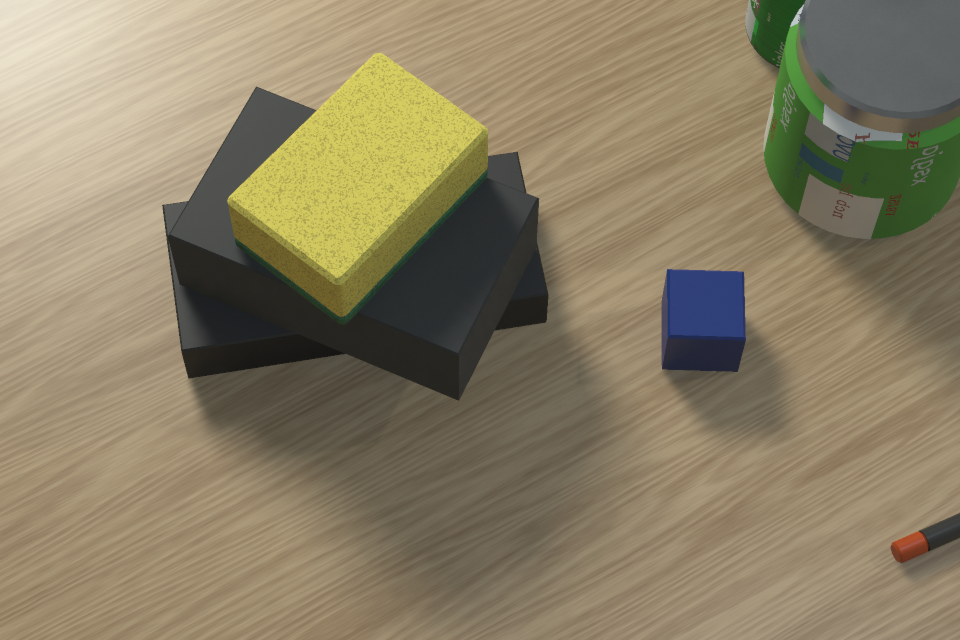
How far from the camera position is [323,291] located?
87.2cm

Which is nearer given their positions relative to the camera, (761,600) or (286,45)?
(761,600)

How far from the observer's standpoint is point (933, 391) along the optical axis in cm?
95.7

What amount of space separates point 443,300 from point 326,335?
59 mm

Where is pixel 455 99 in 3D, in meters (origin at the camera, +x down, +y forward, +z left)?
(-0.101, 1.021, 0.011)

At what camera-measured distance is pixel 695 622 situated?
909mm

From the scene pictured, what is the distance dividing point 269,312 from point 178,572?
0.114 m

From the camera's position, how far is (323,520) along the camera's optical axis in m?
0.928

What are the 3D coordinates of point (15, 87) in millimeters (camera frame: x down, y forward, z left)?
(-107, 1023, 213)

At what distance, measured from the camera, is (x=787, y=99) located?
94.0 centimetres

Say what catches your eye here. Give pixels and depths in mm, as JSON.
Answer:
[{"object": "sponge", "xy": [359, 187], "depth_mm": 875}]

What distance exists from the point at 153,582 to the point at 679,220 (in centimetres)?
28.1

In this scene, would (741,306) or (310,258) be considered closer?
(310,258)

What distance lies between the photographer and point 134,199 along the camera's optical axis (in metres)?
0.997

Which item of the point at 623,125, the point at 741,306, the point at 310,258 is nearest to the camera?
the point at 310,258

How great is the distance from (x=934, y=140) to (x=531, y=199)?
167 mm

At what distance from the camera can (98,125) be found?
101.4 centimetres

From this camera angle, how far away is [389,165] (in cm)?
88.0
